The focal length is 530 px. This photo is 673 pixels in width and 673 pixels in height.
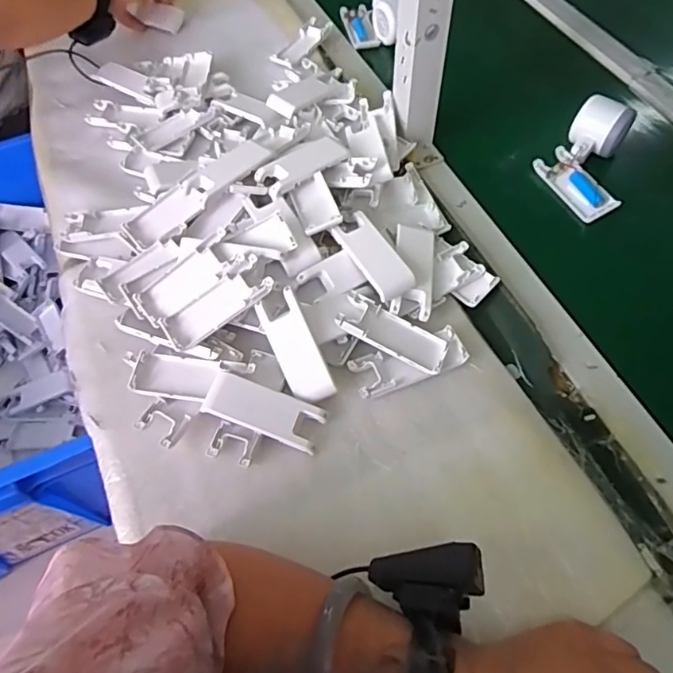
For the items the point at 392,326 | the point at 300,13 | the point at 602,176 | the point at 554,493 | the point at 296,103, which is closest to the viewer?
the point at 554,493

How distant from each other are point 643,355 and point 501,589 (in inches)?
16.77

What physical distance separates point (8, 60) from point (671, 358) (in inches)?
42.16

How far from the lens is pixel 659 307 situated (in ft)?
2.19

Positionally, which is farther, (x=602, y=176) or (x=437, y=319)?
(x=602, y=176)

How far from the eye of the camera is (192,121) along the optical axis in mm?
662

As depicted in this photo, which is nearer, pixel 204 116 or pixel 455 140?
pixel 204 116

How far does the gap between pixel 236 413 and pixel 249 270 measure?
0.13 m

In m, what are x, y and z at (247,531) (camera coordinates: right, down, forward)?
(-0.070, 0.153, 0.418)

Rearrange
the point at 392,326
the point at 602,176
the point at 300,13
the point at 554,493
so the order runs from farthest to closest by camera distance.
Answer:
the point at 300,13, the point at 602,176, the point at 392,326, the point at 554,493

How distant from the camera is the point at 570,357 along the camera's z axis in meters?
0.50

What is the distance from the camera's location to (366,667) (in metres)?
0.32

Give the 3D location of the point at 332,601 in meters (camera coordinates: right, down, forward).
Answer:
(-0.003, 0.167, 0.336)

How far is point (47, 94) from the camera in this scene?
27.52 inches

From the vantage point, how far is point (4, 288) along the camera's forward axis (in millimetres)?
791

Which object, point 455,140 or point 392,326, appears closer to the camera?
point 392,326

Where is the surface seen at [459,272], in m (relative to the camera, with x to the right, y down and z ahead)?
(0.122, -0.063, 0.521)

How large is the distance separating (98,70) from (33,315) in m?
0.35

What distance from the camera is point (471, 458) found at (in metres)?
0.43

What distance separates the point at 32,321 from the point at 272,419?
498 mm

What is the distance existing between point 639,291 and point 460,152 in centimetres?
33.5

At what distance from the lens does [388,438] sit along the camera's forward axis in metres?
0.45

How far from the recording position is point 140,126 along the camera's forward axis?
25.87 inches
